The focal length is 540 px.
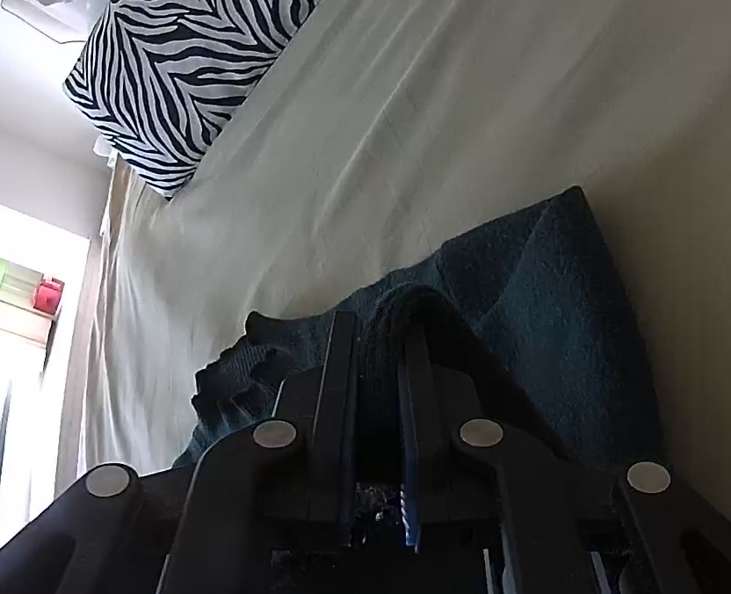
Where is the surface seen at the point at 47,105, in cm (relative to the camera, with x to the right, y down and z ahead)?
(-137.9, -75.2, 192.0)

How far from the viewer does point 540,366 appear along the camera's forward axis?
0.662 feet

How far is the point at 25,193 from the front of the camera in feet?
6.385

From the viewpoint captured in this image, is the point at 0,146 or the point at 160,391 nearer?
the point at 160,391

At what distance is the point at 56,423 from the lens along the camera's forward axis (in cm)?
172.1

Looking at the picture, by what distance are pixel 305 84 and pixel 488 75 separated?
27.0cm

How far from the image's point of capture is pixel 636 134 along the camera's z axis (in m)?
0.193

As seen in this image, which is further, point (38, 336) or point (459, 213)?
point (38, 336)

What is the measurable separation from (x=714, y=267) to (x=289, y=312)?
289 mm

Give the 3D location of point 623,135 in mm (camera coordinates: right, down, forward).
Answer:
(107, -63, 198)

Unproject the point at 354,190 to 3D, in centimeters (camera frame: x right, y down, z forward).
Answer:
(-0.7, -7.1, 35.8)

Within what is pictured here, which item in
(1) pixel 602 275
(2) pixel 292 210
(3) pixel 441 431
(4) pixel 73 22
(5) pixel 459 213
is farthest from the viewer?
(4) pixel 73 22

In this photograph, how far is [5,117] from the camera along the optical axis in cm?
191.4

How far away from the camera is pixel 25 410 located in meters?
2.289

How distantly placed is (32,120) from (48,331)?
106.0 cm

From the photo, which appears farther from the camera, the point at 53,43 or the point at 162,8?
the point at 53,43

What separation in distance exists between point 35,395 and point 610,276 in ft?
9.289

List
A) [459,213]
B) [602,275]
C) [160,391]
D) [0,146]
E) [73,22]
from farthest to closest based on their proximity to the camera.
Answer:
1. [0,146]
2. [73,22]
3. [160,391]
4. [459,213]
5. [602,275]

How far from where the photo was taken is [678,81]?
17.8 cm

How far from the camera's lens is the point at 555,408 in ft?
0.626

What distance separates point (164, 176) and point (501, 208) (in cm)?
69.0

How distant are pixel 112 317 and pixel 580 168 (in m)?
0.883

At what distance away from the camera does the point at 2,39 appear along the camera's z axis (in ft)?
5.291
